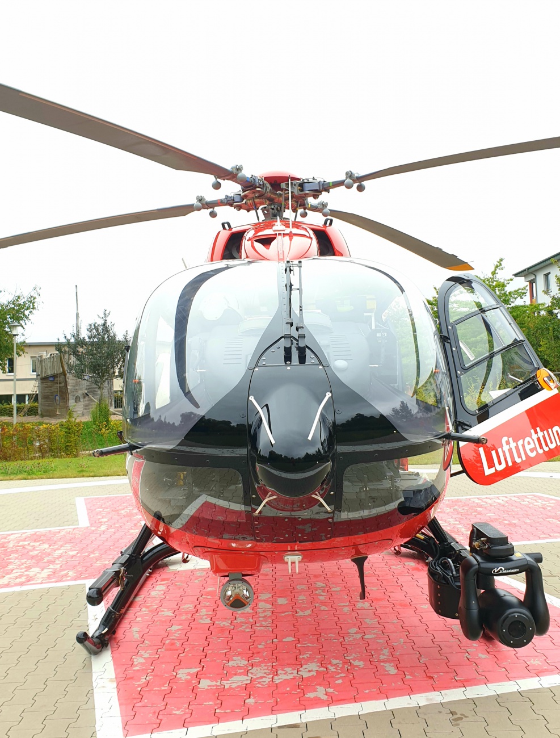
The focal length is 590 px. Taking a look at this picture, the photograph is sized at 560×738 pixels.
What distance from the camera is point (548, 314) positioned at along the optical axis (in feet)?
70.1

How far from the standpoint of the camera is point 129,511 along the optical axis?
28.9 ft

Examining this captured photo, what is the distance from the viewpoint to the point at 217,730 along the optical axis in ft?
10.3

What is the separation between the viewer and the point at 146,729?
10.4 feet

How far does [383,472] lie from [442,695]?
1.56 metres

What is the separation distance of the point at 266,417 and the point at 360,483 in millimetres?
610

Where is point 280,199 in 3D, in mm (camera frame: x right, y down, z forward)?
(4, -1334, 4637)

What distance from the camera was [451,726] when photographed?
3.10 m

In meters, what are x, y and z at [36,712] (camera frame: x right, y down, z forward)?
(-1.41, 1.99, 3.40)

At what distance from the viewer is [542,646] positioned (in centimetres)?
401

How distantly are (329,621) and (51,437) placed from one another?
11187 mm

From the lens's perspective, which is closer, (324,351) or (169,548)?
(324,351)

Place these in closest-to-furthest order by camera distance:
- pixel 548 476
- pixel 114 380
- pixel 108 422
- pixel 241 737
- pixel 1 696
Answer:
1. pixel 241 737
2. pixel 1 696
3. pixel 548 476
4. pixel 108 422
5. pixel 114 380

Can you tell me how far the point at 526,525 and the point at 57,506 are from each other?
269 inches

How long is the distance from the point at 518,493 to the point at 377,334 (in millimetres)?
7246

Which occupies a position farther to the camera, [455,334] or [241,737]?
[455,334]

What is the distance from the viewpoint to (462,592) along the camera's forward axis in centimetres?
313

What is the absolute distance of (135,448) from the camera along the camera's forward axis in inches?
126

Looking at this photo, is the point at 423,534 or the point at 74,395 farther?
the point at 74,395

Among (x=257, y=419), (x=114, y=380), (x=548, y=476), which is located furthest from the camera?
(x=114, y=380)

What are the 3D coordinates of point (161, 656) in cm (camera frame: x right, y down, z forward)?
(-82, 199, 408)

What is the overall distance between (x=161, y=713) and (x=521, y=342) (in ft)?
10.5

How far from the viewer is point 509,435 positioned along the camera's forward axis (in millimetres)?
3664
